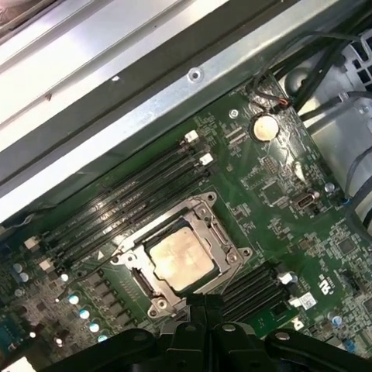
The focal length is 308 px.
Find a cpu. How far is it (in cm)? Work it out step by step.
Position in the image: (183, 260)
Edge pixels: (164, 238), (194, 282)
Size in the image = sqrt((194 - 164)**2 + (282 - 238)**2) = 53 px
Physical size ~ 4.5 cm
Distance from the camera = focal length * physical size / size in the image = 308 * 4.5 / 53 = 26.2 cm
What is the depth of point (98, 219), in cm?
25.2
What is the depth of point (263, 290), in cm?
26.1
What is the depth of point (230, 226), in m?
0.26
